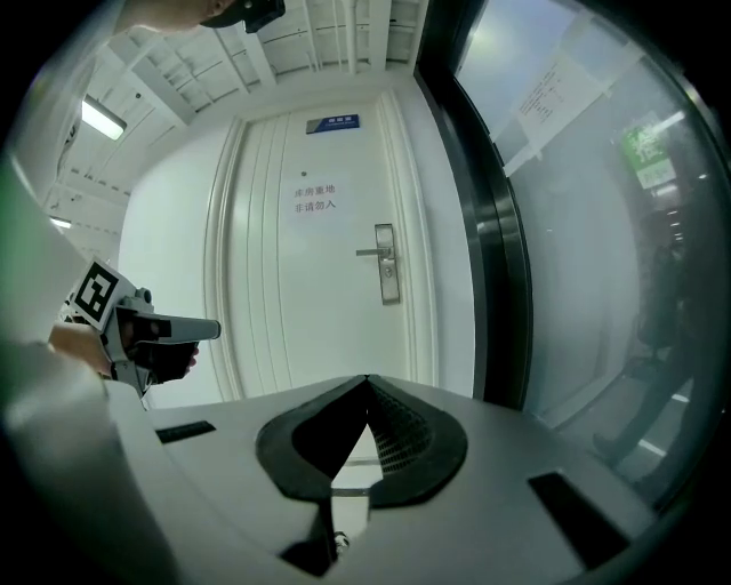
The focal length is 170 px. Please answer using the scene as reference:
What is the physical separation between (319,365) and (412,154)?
1.039 m

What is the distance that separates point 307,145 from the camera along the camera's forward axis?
27.73 inches

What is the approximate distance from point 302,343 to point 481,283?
784mm

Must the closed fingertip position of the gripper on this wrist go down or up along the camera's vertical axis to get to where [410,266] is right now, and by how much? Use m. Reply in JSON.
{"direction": "up", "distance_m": 0.152}

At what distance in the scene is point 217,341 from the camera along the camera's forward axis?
0.652 m

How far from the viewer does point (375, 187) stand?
27.70 inches

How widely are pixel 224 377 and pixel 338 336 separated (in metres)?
0.623

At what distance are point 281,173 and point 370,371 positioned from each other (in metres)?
1.030

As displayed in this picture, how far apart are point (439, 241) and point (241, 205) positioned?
0.957 metres

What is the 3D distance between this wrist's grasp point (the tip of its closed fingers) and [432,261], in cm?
64.1

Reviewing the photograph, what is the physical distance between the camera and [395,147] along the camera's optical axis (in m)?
0.662

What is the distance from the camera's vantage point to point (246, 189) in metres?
0.705

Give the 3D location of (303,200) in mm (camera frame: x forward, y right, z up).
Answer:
(703, -286, 414)

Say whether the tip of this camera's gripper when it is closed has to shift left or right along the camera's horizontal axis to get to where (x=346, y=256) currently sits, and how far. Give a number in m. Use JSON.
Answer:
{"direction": "left", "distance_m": 0.075}

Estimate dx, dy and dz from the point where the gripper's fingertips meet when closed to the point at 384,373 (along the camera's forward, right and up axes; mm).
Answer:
(592, 85, -297)

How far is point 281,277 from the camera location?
703 millimetres

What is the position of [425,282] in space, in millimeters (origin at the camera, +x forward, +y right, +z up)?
(655, 232, 35)

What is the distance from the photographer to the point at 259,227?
70.4cm

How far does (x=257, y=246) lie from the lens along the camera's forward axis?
27.71 inches

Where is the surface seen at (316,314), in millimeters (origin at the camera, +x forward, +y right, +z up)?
(702, -206, -96)

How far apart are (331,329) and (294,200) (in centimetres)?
60.6

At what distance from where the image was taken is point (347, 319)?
0.702 meters
